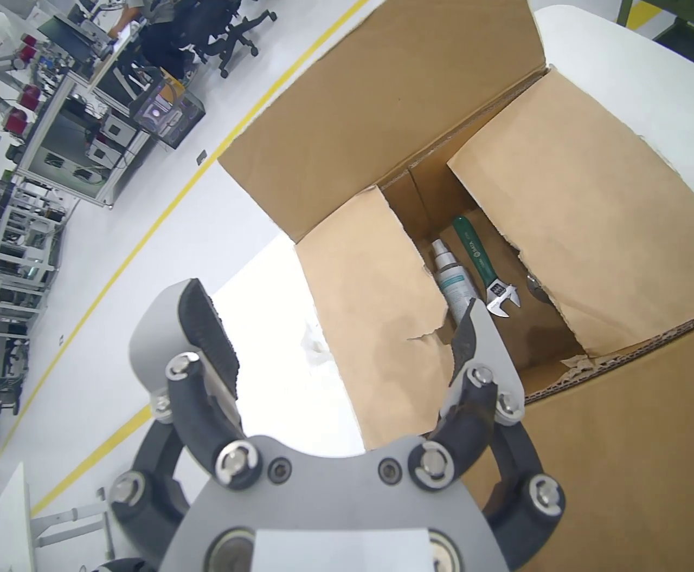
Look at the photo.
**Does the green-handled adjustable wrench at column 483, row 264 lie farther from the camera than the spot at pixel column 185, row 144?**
no

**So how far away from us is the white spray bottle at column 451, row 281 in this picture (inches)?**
Approximately 13.1 in.

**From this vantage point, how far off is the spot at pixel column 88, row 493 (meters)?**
It's roughly 1.861 m from the lens.

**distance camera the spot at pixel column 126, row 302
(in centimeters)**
I'd estimate 215.0 cm.

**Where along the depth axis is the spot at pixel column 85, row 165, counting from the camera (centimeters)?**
Estimated at 242.7 cm.

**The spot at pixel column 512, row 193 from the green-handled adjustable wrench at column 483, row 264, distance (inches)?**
Around 5.6 in, point to point.

